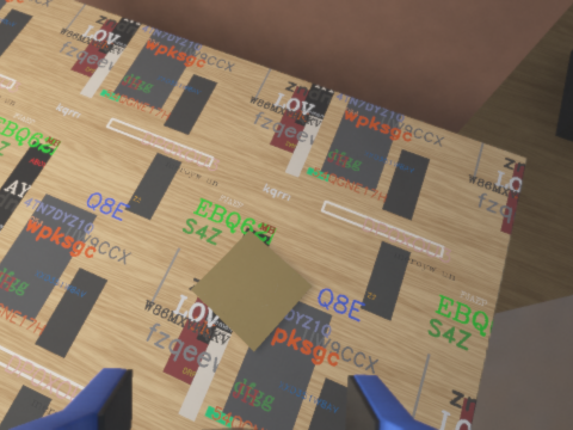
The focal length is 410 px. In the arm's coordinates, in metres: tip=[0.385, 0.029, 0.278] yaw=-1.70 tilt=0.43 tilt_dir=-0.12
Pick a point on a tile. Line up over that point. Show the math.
Tile: at (251, 289)
Spot straight below the gripper: (242, 383)
Offset right in the image ≈ 0.006 m
Offset up in the image ≈ 0.087 m
Image right, in the arm's axes = (cos(yaw), sin(yaw)) = (cos(-1.70), sin(-1.70)) = (-0.129, -0.992)
Image up, in the arm's axes = (-sin(yaw), cos(yaw)) = (0.992, -0.129)
Move = offset right × image right + offset up × image up = 0.006 × (-0.129, -0.992) + 0.087 × (0.992, -0.129) = (0.086, -0.017) m
Goal = tip + move = (0.385, 0.029) + (0.086, -0.017) = (0.471, 0.012) m
Length of the move = √(0.086² + (-0.017)²) = 0.088 m
Lined up before moving (within 0.02 m)? 0.088 ≥ 0.02, so no
